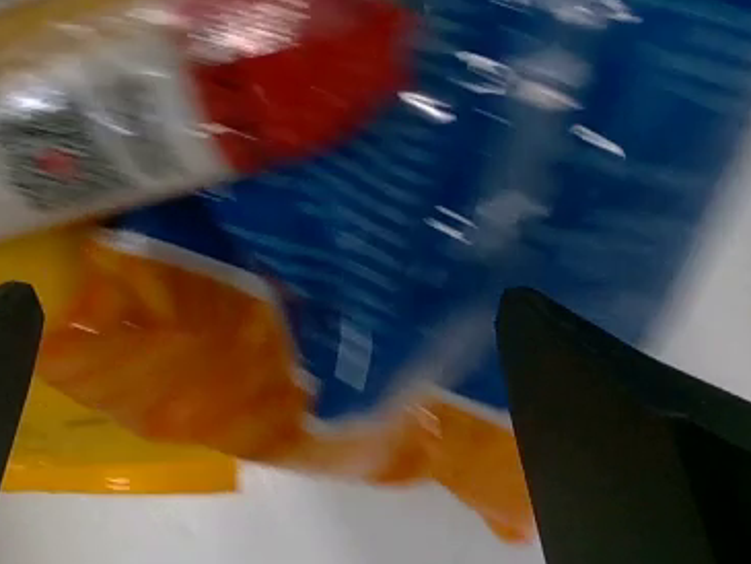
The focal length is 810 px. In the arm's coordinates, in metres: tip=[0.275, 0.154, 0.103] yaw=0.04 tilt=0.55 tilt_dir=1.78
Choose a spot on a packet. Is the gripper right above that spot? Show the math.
Packet: pixel (68, 451)
Where the gripper would land: (284, 244)
Error right in the image ≈ -0.068 m
Error up in the image ≈ -0.080 m
Image right, in the arm's axes = (cos(yaw), sin(yaw)) = (cos(0.04), sin(0.04)) = (0.999, 0.040)
Image up, in the arm's axes = (-sin(yaw), cos(yaw)) = (-0.040, 0.999)
Move = error right × image right + error up × image up = -0.068 × (0.999, 0.040) + (-0.080) × (-0.040, 0.999) = (-0.065, -0.083) m
Goal = tip + move = (0.275, 0.154) + (-0.065, -0.083) = (0.210, 0.071) m
Distance to move = √((-0.065)² + (-0.083)²) = 0.105 m
Lined up (within 0.02 m)? 0.105 ≥ 0.02, so no
